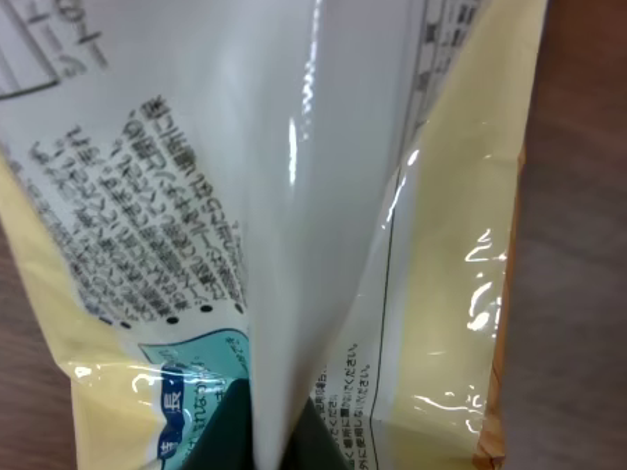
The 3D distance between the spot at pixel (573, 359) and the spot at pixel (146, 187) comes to 111 mm.
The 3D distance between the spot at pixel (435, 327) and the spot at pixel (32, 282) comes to 94 mm.
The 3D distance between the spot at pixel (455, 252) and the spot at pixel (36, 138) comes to 93 mm.
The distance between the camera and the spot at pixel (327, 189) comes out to 95 mm.
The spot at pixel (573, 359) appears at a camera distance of 119 mm.
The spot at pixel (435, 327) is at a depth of 104 mm.
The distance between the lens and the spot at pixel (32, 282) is 100 mm.
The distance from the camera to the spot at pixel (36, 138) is 90 mm.
